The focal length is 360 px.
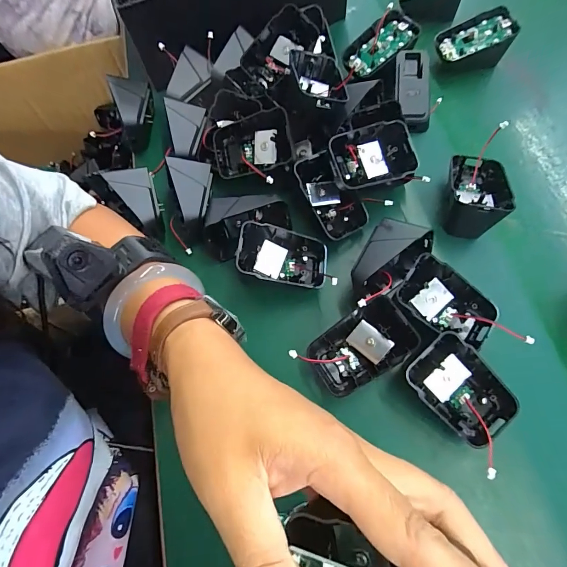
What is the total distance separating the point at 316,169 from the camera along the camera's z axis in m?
0.29

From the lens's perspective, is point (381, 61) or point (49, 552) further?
point (381, 61)

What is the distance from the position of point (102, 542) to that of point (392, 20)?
19.16 inches

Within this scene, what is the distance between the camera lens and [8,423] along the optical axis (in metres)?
0.16

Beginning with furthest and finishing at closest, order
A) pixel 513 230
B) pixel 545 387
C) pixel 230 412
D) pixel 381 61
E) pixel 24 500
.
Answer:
pixel 381 61 → pixel 513 230 → pixel 545 387 → pixel 24 500 → pixel 230 412

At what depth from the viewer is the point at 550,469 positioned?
0.25 metres

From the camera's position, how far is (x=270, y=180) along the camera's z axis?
28.2cm

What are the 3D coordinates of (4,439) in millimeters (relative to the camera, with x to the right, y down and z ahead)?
(-123, 69, 158)

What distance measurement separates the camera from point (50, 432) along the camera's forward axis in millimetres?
181

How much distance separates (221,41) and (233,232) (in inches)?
7.68

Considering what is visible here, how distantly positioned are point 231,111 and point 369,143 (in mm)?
129

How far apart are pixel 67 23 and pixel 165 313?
2.475ft

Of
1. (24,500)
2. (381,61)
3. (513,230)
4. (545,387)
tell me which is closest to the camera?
(24,500)

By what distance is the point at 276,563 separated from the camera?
0.12 meters

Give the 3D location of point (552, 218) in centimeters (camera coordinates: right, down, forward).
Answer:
(23.0, -5.6, 30.8)

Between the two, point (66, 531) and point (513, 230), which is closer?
point (66, 531)

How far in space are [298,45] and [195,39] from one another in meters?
0.10

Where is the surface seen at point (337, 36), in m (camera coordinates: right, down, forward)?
(0.064, -0.290, 0.423)

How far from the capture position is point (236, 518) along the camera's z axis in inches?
5.00

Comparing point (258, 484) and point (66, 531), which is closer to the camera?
point (258, 484)

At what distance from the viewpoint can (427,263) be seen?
253mm

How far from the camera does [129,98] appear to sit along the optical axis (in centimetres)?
33.6

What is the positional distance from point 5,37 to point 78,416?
797 mm
